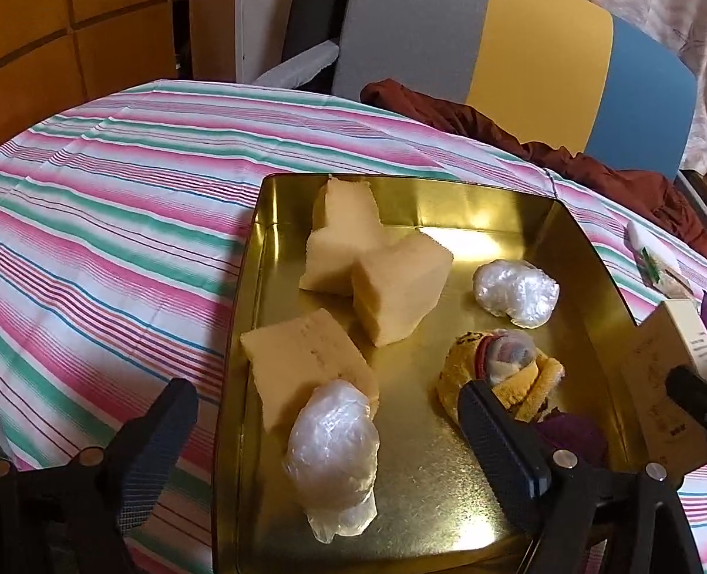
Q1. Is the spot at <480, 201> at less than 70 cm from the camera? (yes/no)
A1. yes

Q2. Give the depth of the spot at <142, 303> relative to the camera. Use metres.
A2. 0.238

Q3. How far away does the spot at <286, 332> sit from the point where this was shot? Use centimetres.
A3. 20.3

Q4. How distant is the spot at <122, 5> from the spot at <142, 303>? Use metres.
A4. 0.886

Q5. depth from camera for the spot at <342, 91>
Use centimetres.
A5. 93.8

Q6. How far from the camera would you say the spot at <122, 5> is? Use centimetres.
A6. 55.2

